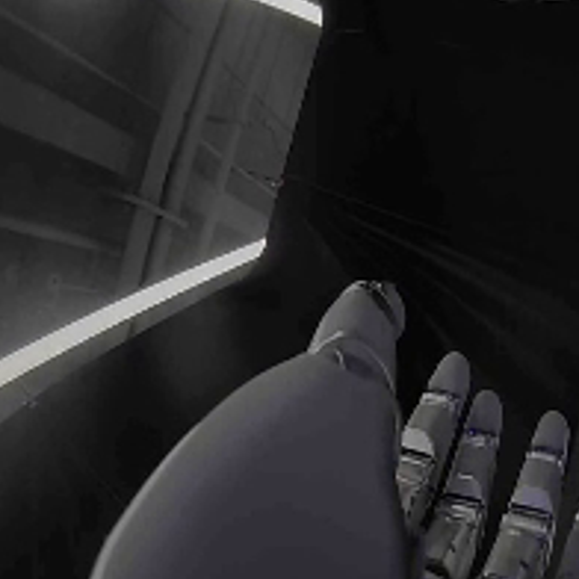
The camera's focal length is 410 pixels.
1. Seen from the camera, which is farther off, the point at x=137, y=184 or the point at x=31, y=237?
the point at x=137, y=184
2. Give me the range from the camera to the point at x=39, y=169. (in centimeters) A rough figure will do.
approx. 177cm
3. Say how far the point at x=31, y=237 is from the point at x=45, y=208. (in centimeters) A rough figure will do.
approx. 14cm
